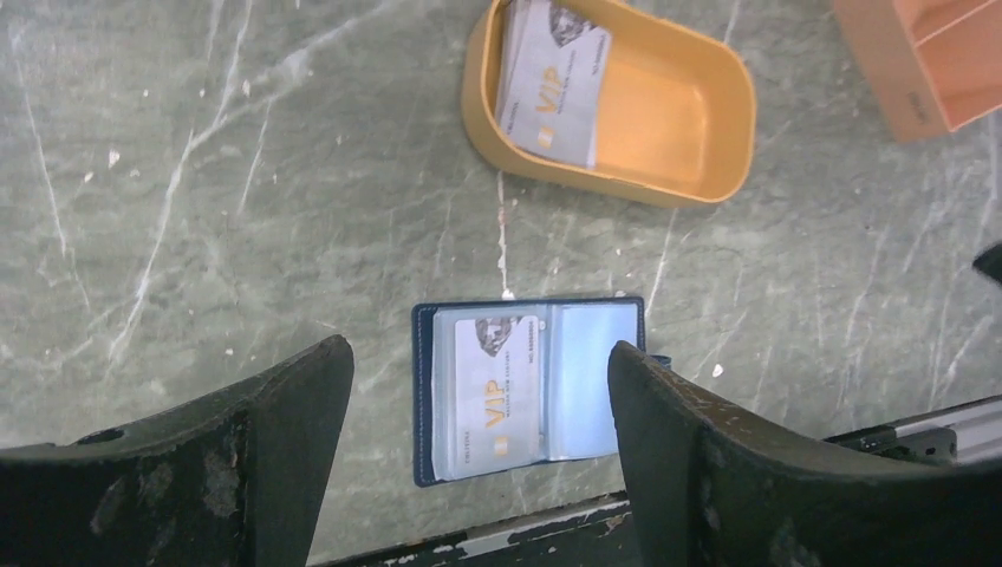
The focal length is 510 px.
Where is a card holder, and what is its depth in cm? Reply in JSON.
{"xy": [513, 410], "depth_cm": 29.9}
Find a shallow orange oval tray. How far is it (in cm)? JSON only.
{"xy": [676, 99], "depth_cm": 35.3}
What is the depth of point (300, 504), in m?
0.111
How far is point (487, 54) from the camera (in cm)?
25.7
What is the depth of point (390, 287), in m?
0.281
